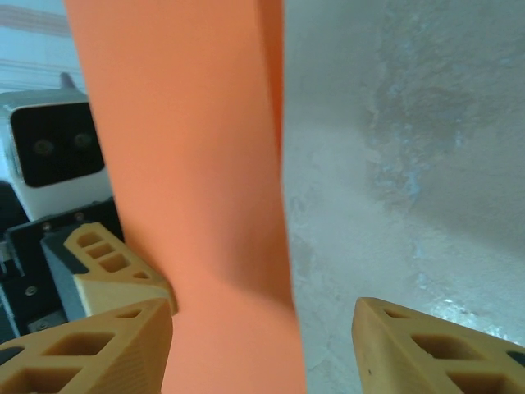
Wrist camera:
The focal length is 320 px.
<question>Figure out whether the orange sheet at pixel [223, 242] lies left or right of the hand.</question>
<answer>left</answer>
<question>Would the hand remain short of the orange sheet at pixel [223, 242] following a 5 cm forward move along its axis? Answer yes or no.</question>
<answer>no</answer>
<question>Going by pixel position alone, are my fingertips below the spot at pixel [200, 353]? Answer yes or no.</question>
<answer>no</answer>
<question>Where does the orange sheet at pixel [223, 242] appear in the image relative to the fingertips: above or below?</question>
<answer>above</answer>
